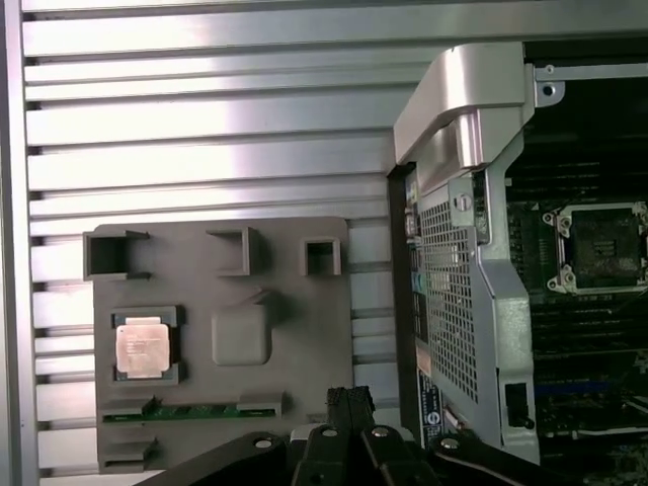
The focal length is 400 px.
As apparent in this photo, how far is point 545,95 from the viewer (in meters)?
0.188

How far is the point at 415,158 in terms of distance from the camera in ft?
0.944

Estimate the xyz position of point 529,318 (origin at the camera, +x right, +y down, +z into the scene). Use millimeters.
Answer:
(94, 32, 181)

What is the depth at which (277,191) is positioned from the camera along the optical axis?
35.2 cm

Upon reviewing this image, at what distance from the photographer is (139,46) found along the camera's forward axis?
35.2 cm

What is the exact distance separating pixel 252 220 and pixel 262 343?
16.3cm

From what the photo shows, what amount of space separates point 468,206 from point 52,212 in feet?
1.127

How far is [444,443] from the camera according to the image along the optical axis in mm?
109

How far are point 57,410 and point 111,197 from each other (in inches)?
7.45

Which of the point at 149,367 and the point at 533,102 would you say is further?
the point at 149,367

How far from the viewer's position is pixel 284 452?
10.6cm

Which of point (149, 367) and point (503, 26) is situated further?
point (503, 26)

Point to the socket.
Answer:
(597, 244)

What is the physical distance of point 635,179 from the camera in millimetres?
337

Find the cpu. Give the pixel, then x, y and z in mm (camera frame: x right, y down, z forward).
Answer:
[143, 345], at (-145, 79, 323)

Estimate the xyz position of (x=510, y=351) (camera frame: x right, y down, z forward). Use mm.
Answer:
(85, 47, 181)

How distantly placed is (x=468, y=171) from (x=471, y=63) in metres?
0.050

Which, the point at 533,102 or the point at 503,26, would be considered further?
the point at 503,26

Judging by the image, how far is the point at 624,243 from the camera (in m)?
0.334
